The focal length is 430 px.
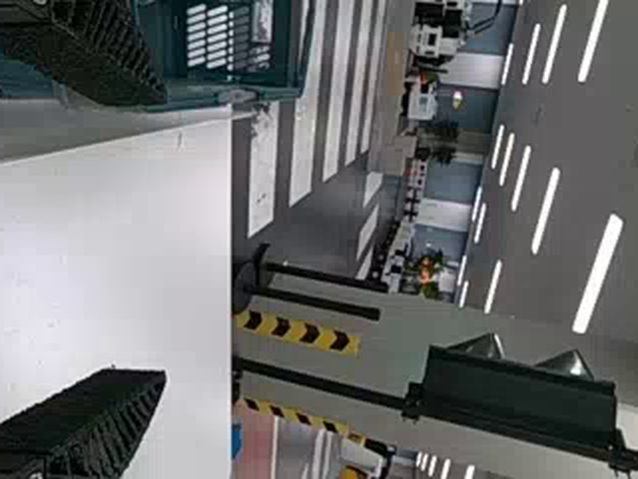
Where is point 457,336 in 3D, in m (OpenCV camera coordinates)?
(0.902, 0.630, 2.785)

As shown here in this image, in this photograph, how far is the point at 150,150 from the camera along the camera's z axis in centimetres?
50.2

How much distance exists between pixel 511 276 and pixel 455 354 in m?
6.391

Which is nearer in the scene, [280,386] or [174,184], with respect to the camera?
[174,184]

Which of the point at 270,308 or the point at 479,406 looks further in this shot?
the point at 270,308

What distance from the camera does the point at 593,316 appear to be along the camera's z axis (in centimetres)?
386.2

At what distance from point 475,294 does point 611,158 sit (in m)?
6.827

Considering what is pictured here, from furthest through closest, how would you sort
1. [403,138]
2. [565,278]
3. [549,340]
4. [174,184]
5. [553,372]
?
1. [403,138]
2. [565,278]
3. [549,340]
4. [553,372]
5. [174,184]

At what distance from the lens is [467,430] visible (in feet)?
8.376

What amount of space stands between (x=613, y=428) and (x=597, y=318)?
258.3 centimetres

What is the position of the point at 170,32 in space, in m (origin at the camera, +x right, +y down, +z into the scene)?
(-0.170, -0.238, 0.498)

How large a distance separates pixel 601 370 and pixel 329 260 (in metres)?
3.263

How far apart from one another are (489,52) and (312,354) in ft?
44.431

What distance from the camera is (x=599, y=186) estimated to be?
14.080ft

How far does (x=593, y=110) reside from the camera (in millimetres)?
4883

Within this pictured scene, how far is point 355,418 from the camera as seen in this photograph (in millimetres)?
2752

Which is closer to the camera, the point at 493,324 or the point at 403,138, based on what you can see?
the point at 493,324

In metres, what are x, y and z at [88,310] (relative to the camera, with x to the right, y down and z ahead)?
(-0.238, 0.073, 0.453)

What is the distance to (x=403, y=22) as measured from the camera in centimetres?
670.5

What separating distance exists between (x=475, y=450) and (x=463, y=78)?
43.880 ft

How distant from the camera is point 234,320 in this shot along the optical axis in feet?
9.025

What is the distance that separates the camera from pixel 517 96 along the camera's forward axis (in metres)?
10.137

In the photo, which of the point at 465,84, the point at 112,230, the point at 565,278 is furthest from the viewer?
the point at 465,84
